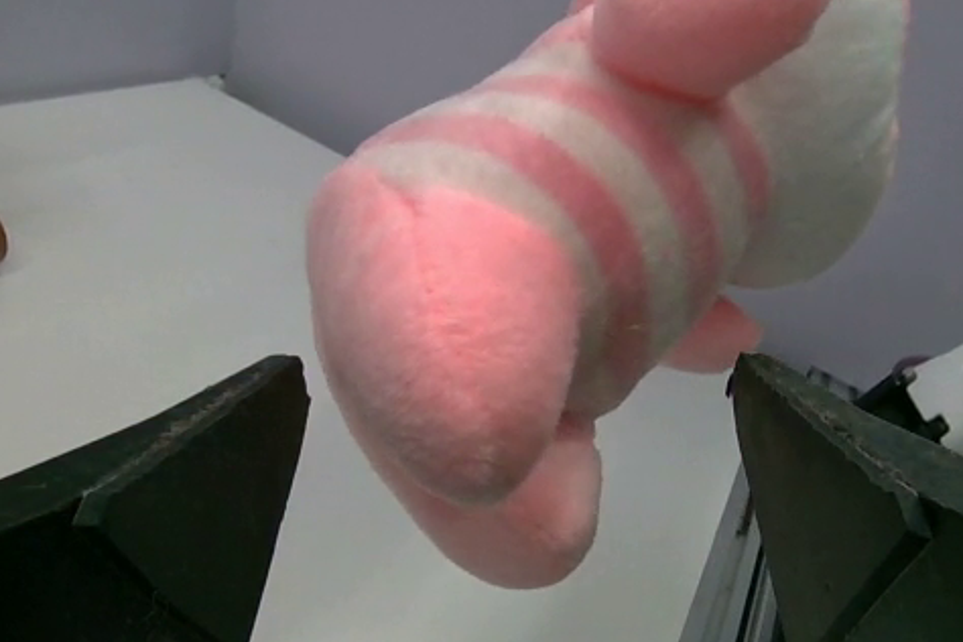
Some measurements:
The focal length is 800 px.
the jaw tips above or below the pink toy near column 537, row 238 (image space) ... below
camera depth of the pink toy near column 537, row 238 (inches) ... 4.7
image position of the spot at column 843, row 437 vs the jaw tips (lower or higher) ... lower
